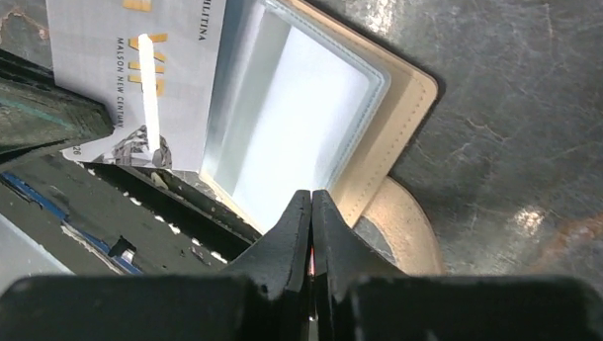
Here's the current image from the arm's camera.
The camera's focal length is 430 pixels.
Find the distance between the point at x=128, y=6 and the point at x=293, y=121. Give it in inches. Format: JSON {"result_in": 2.7}
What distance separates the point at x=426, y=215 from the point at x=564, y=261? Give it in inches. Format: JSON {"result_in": 1.8}
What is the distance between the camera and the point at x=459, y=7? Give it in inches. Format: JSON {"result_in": 4.8}
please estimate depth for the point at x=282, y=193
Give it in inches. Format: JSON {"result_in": 7.3}
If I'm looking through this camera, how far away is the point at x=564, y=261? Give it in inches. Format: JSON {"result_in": 5.3}
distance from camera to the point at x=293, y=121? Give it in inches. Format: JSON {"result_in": 6.5}
